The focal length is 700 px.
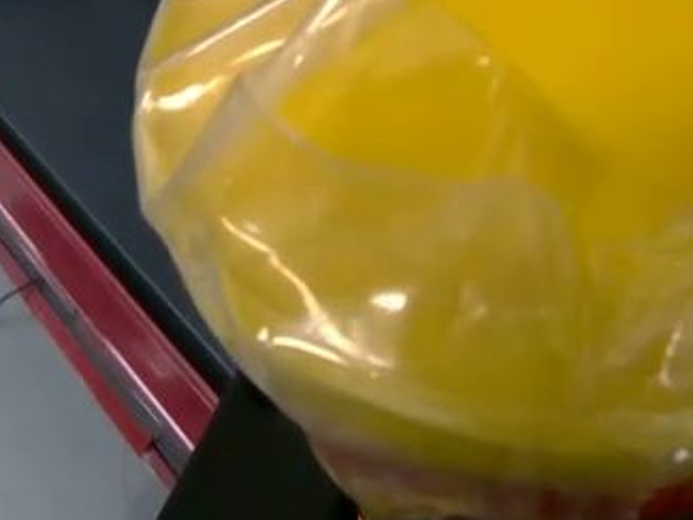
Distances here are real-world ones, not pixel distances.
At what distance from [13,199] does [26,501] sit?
3.178ft

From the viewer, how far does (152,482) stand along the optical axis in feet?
3.921

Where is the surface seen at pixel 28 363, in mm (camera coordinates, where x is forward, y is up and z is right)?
(1354, -186, -571)

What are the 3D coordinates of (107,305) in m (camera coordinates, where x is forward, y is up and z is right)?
(0.358, -0.022, -0.115)

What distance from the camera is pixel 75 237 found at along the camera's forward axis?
0.377 meters

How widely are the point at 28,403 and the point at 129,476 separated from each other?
0.249 meters

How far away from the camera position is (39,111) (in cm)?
43.3

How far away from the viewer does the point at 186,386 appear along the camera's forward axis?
1.054 ft

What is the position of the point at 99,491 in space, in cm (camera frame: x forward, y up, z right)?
(120.6, -37.3, -39.6)

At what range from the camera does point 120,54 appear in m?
0.463

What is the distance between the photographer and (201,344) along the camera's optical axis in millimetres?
324

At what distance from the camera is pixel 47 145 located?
1.359 feet

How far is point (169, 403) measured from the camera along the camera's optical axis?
329 millimetres

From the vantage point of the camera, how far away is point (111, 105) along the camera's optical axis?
0.433m
